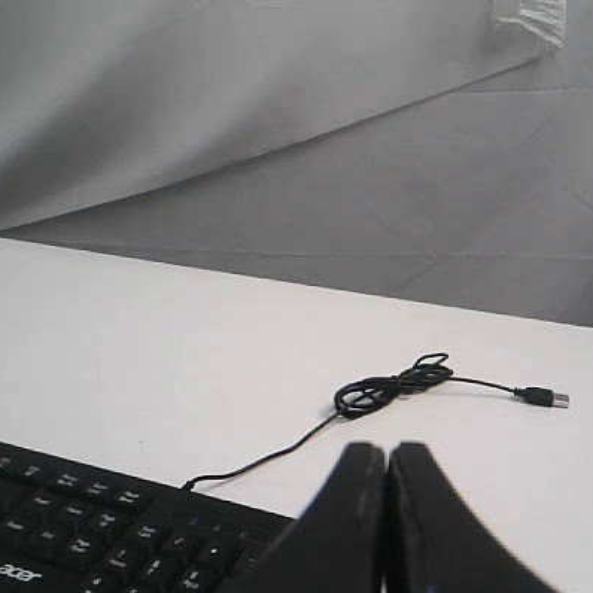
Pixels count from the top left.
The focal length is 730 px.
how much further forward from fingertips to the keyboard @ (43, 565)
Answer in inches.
7.2
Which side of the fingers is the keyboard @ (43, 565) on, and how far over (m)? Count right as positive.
-0.152
